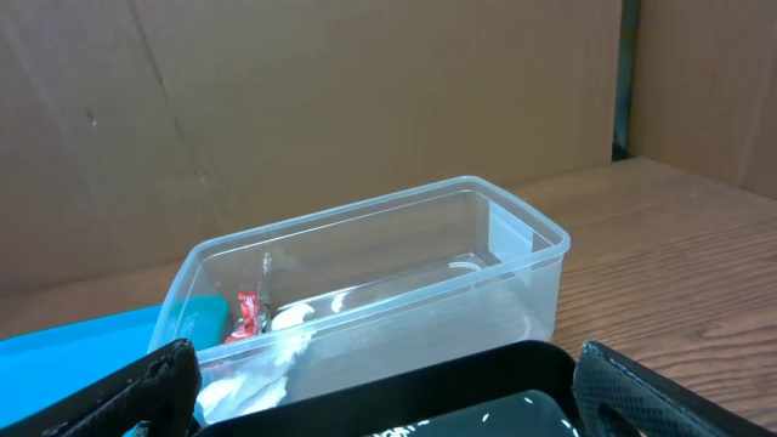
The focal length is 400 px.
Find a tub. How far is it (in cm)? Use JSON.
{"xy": [389, 279], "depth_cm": 46.1}
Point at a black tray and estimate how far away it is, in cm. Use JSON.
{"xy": [486, 389], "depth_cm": 28.7}
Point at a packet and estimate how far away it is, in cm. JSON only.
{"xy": [249, 317], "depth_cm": 37.2}
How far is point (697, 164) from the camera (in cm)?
57.5
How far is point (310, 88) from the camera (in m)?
0.546
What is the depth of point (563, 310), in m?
0.369
